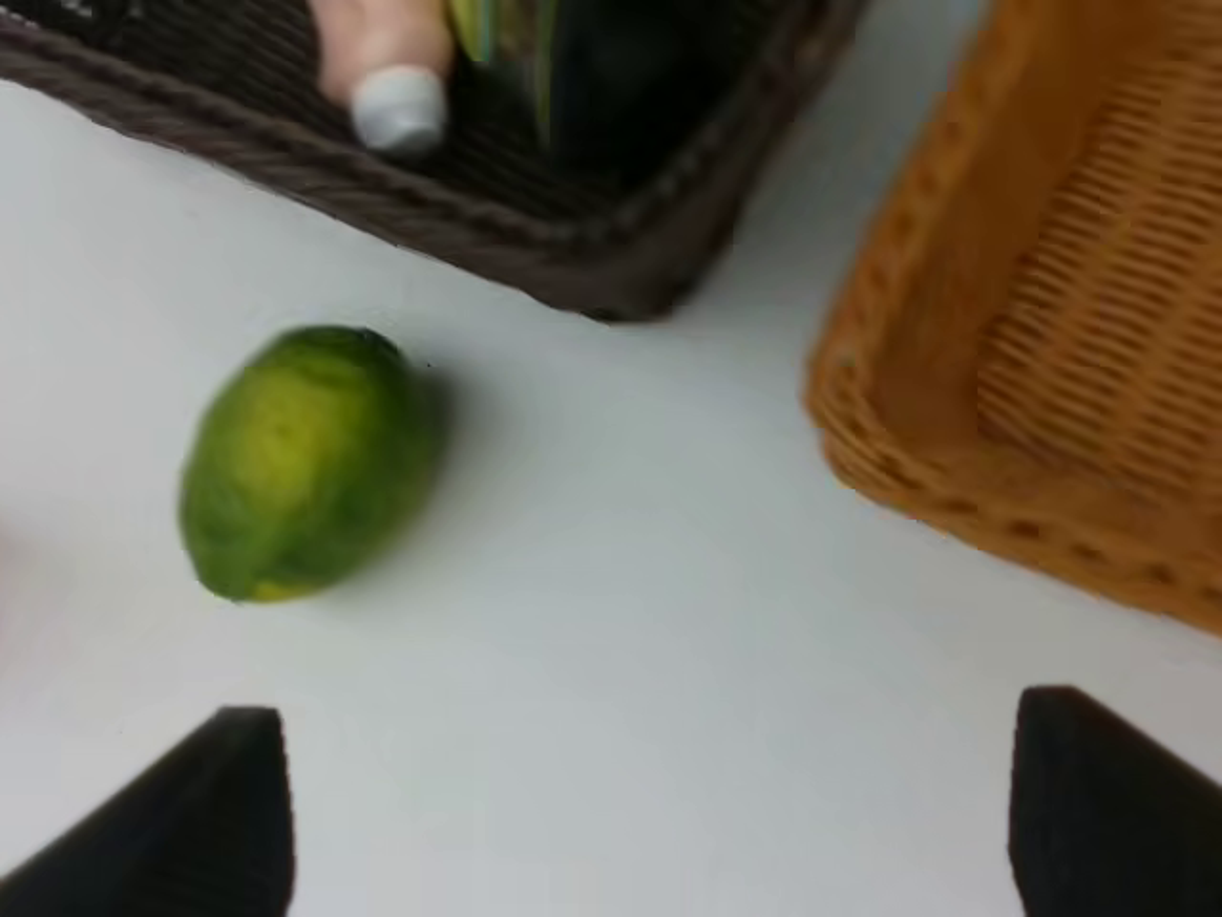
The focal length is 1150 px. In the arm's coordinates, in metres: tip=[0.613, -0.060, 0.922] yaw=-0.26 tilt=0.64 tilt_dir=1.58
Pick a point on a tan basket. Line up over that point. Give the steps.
Tan basket: pixel (1016, 373)
Spot straight below the gripper: (771, 739)
Offset right in the image ≈ 0.071 m
Offset up in the image ≈ 0.099 m
Image right, in the arm's axes = (cos(yaw), sin(yaw)) = (cos(-0.26), sin(-0.26)) = (0.966, -0.257)
Image up, in the arm's axes = (-sin(yaw), cos(yaw)) = (0.257, 0.966)
Move = offset right × image right + offset up × image up = 0.071 × (0.966, -0.257) + 0.099 × (0.257, 0.966) = (0.094, 0.077) m
Target = tip + move = (0.613, -0.060) + (0.094, 0.077) = (0.707, 0.017) m
Distance to move = √(0.094² + 0.077²) = 0.122 m
Lined up to begin with (within 0.02 m)? 0.122 ≥ 0.02, so no
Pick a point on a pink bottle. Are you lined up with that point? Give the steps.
Pink bottle: pixel (388, 48)
Spot straight below the gripper: (771, 739)
Offset right in the image ≈ -0.111 m
Offset up in the image ≈ 0.211 m
Image right, in the arm's axes = (cos(yaw), sin(yaw)) = (cos(-0.26), sin(-0.26)) = (0.966, -0.257)
Image up, in the arm's axes = (-sin(yaw), cos(yaw)) = (0.257, 0.966)
Move = offset right × image right + offset up × image up = -0.111 × (0.966, -0.257) + 0.211 × (0.257, 0.966) = (-0.053, 0.232) m
Target = tip + move = (0.613, -0.060) + (-0.053, 0.232) = (0.560, 0.172) m
Distance to move = √((-0.053)² + 0.232²) = 0.238 m
Lined up (within 0.02 m)? 0.238 ≥ 0.02, so no
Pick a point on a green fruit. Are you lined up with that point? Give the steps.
Green fruit: pixel (312, 459)
Spot straight below the gripper: (771, 739)
Offset right in the image ≈ -0.116 m
Offset up in the image ≈ 0.073 m
Image right, in the arm's axes = (cos(yaw), sin(yaw)) = (cos(-0.26), sin(-0.26)) = (0.966, -0.257)
Image up, in the arm's axes = (-sin(yaw), cos(yaw)) = (0.257, 0.966)
Move = offset right × image right + offset up × image up = -0.116 × (0.966, -0.257) + 0.073 × (0.257, 0.966) = (-0.093, 0.100) m
Target = tip + move = (0.613, -0.060) + (-0.093, 0.100) = (0.520, 0.040) m
Distance to move = √((-0.093)² + 0.100²) = 0.137 m
Lined up (within 0.02 m)? 0.137 ≥ 0.02, so no
